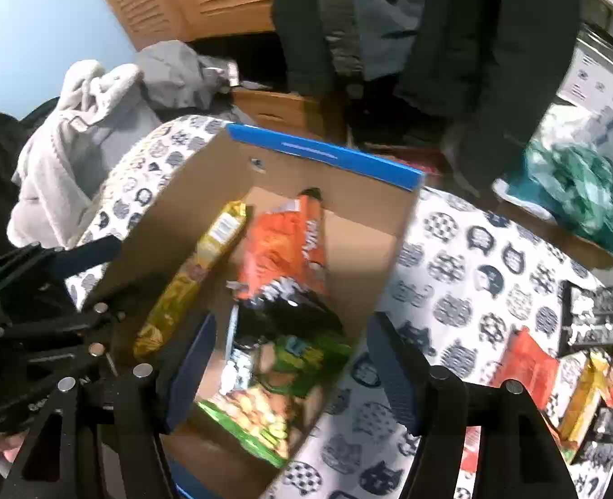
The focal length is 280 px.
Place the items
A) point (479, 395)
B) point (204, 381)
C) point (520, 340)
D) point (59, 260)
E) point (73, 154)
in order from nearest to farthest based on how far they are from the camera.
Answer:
point (479, 395) < point (59, 260) < point (520, 340) < point (204, 381) < point (73, 154)

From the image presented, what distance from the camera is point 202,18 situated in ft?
1.71

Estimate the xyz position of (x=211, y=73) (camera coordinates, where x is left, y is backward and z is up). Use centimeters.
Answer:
(26.0, -64.0, 49.5)

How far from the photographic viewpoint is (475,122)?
0.31 m

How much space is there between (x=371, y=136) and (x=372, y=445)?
730 mm

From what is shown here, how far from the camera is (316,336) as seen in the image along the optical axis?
23.1 centimetres

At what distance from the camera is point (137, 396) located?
0.06 meters

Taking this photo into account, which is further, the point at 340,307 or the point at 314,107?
the point at 314,107

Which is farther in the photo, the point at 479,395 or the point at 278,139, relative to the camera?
the point at 278,139

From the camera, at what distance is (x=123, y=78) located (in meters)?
0.35

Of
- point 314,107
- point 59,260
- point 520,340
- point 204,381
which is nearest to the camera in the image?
point 59,260

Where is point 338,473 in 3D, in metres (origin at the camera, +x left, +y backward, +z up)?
(-0.034, -0.200, -0.212)

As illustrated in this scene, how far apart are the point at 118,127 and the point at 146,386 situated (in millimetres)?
520

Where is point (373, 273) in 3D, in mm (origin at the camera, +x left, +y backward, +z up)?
(-73, -296, -26)

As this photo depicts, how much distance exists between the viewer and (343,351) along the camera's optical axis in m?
0.24

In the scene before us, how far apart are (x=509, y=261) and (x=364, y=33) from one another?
1.319 feet

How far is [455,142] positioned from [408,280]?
1.493ft

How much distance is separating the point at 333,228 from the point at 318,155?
0.10 meters

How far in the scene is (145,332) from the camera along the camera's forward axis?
0.25 meters

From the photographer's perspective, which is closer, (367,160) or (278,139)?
(367,160)

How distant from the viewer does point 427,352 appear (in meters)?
0.24

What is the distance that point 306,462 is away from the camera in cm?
21.7

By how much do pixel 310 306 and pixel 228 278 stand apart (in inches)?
5.64
